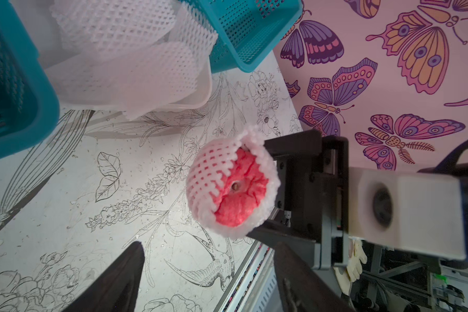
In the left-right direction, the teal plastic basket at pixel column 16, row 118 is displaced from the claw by 22 centimeters left.
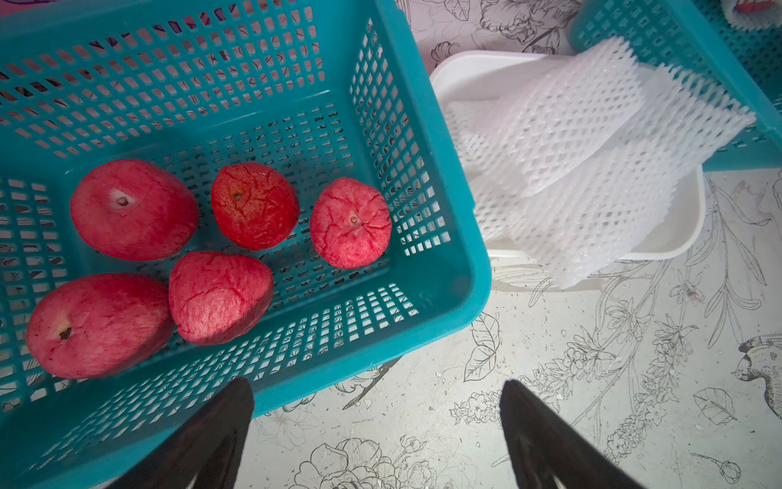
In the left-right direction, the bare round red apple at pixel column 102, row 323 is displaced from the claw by 18 centimeters left.
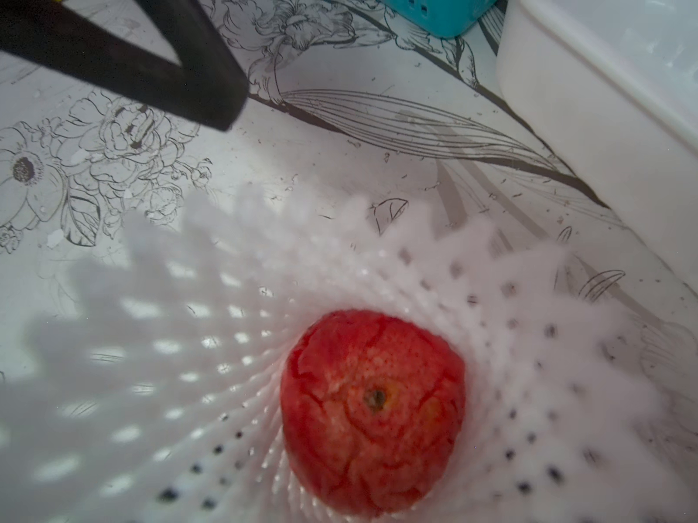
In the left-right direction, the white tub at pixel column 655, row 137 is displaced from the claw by 10 centimeters right.
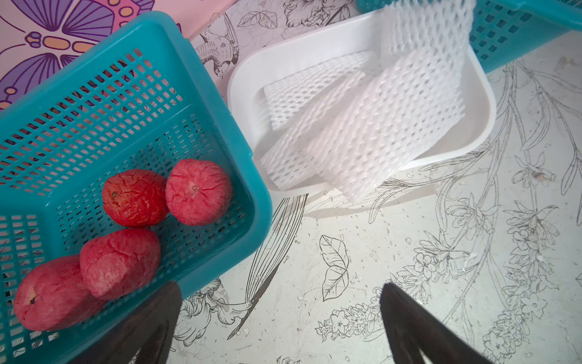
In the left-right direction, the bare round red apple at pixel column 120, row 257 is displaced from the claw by 16 centimeters left.
